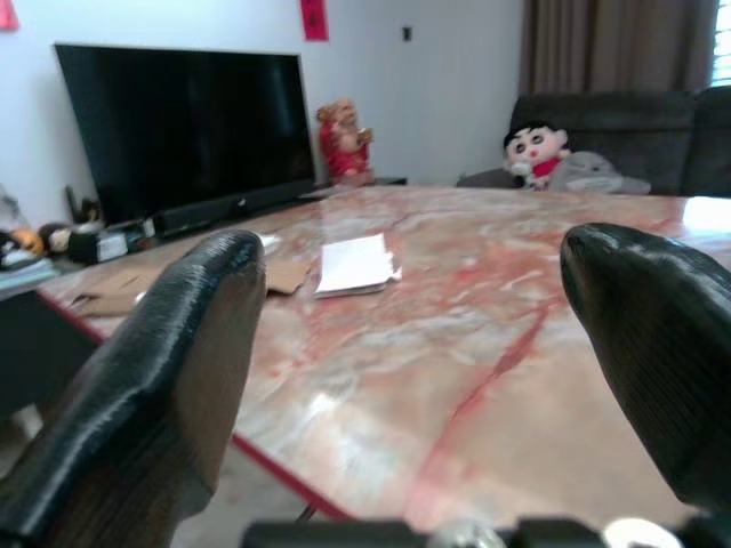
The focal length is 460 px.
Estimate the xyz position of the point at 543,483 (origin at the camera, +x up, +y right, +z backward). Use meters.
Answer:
(-0.125, 0.105, -0.268)

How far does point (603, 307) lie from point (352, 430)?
0.883 ft

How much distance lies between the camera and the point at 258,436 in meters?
0.333

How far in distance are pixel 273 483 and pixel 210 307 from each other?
278mm

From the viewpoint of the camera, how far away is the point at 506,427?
0.315 m

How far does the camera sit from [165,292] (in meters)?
0.067

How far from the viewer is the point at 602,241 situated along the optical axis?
86 millimetres

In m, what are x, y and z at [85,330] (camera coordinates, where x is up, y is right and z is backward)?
(-0.076, -0.341, -0.574)

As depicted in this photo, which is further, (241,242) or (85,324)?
(85,324)

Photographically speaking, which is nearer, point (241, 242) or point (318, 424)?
point (241, 242)

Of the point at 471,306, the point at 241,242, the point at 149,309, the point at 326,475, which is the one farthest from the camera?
the point at 471,306

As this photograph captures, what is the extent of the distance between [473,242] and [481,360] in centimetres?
33.6

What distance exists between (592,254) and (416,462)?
0.240 metres

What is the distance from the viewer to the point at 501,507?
0.839 ft

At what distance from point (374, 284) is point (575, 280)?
0.466 m

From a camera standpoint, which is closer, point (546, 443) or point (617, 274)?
point (617, 274)

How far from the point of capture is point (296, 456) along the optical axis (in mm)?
310

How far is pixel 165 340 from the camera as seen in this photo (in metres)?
0.061

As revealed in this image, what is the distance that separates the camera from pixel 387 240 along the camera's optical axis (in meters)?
0.764

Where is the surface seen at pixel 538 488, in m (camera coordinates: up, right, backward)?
(-0.126, 0.102, -0.266)

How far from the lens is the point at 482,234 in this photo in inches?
28.99

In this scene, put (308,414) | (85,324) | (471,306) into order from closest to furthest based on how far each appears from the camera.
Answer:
(308,414), (471,306), (85,324)

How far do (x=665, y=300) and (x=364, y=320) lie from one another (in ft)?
1.393
